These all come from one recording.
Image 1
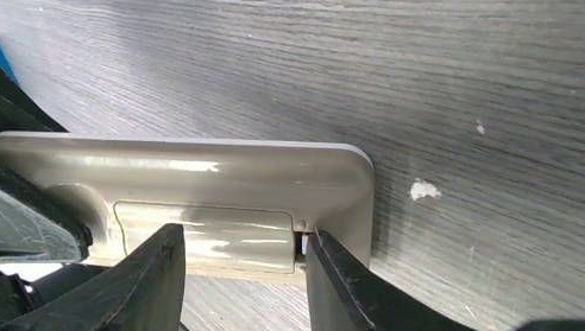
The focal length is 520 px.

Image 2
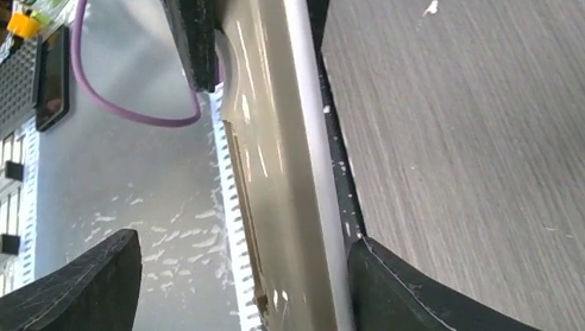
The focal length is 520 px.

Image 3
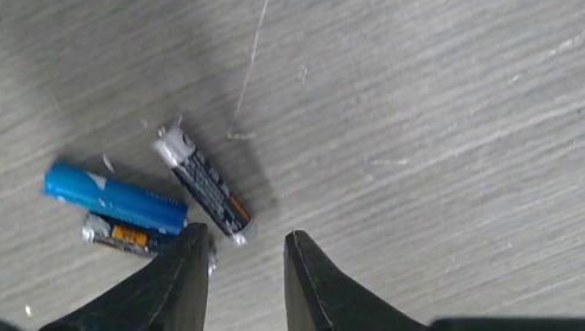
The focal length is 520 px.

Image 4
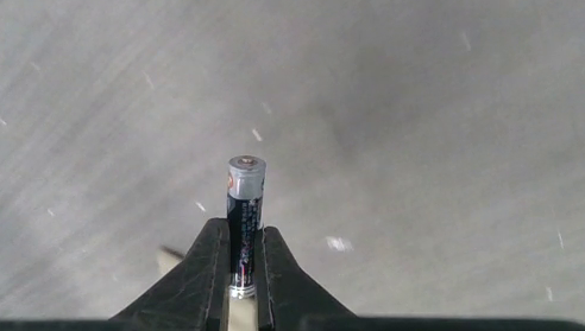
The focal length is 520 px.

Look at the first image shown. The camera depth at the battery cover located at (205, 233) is 15.1 centimetres.
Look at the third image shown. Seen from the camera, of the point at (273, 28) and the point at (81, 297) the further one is the point at (81, 297).
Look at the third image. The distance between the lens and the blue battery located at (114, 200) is 14.7 centimetres.
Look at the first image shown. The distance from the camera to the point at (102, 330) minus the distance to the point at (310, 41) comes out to -8.5 centimetres.
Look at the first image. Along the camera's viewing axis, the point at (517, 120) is 11.6 centimetres out.
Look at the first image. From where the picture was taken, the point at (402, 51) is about 13.2 centimetres away.
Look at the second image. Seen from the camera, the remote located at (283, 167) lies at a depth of 12.4 centimetres.
